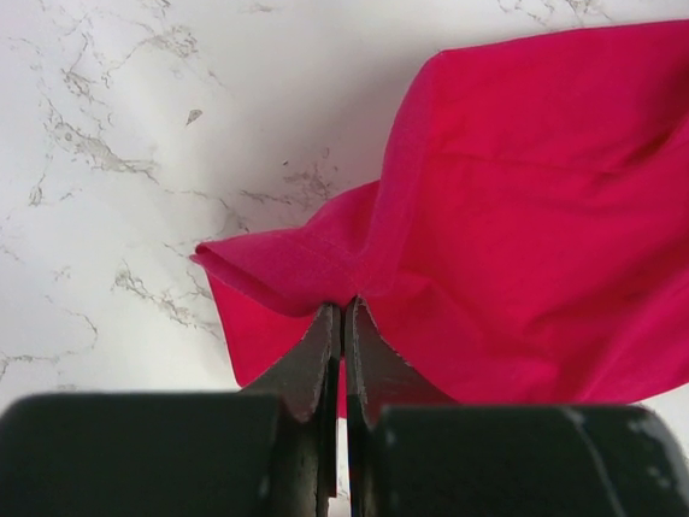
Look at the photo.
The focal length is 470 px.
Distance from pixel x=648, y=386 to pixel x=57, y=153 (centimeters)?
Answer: about 39.8 centimeters
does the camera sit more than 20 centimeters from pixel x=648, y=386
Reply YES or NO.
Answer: YES
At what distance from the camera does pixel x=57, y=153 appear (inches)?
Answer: about 11.3 inches
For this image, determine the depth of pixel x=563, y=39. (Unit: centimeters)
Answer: about 27.5 centimeters
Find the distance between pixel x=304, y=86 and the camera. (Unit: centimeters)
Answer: about 28.4 centimeters
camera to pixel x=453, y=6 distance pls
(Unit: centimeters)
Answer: about 27.8 centimeters
